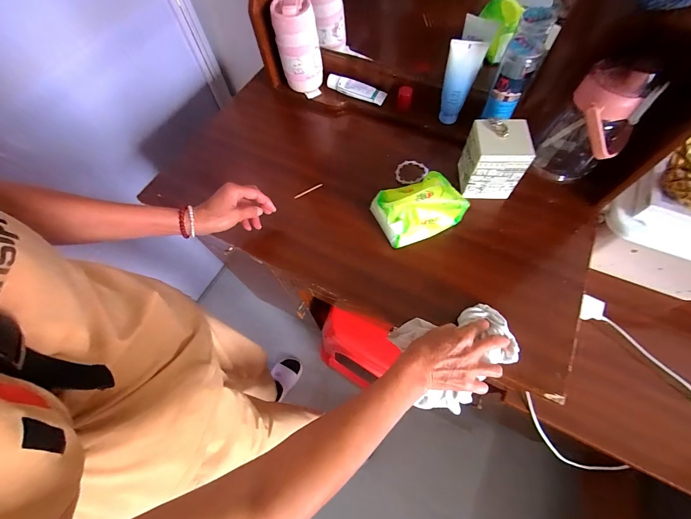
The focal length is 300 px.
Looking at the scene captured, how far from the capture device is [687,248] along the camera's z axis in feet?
1.597

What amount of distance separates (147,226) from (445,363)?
42.8 cm

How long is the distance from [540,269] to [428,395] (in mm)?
276

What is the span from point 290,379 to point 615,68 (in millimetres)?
1122

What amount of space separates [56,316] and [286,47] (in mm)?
570

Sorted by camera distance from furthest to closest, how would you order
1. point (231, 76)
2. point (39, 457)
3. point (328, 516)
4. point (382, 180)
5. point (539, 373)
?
point (328, 516) > point (231, 76) > point (382, 180) > point (539, 373) > point (39, 457)

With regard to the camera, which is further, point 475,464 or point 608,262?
point 475,464

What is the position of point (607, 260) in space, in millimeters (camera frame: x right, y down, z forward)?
(529, 2, 595)

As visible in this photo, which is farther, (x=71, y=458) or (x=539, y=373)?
(x=539, y=373)

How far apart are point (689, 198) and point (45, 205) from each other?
871 millimetres

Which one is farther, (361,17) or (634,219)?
(361,17)

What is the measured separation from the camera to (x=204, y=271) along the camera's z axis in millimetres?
1125

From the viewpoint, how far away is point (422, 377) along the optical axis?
35.8 cm

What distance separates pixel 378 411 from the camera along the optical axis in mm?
311

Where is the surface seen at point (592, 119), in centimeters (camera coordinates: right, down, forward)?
(35.0, -19.8, 41.8)

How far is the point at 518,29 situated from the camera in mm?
478

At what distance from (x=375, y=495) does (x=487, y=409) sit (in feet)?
1.824

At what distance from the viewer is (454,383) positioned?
1.212 ft

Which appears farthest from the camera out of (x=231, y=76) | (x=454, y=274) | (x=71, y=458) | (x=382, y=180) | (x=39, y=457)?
(x=231, y=76)

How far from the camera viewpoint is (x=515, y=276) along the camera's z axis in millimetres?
479

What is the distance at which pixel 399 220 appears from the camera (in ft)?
1.594

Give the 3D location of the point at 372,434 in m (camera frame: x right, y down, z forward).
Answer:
(0.027, 0.173, 0.295)

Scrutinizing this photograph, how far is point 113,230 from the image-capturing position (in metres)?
0.385
